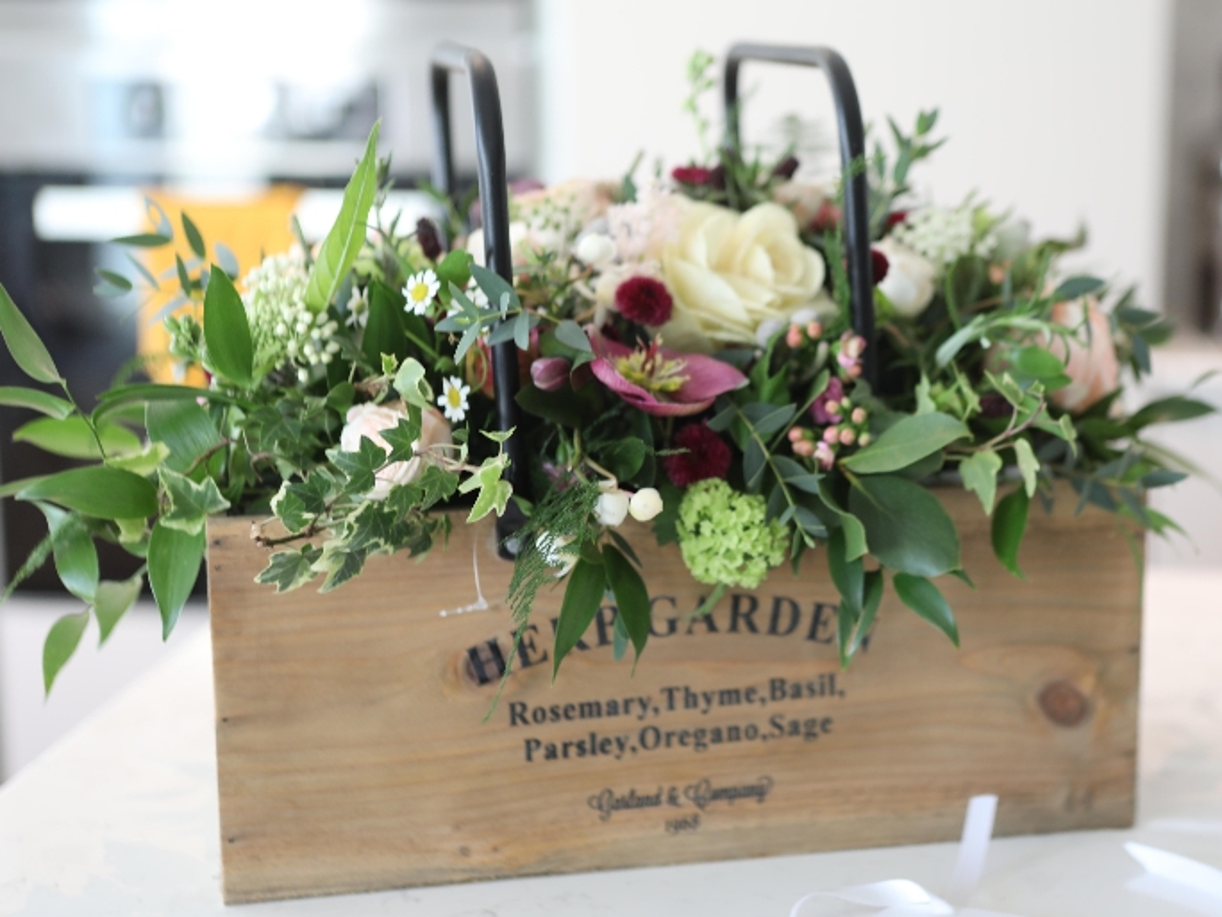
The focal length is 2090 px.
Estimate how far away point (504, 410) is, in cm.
66.2
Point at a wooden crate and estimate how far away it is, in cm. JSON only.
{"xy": [660, 733], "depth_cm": 72.3}
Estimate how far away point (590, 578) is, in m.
0.671
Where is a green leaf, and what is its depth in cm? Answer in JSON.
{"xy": [345, 231], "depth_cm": 67.0}
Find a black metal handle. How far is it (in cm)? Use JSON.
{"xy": [490, 229], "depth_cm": 65.6}
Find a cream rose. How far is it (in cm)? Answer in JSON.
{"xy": [735, 274], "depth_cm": 72.0}
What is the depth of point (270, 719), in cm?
69.0
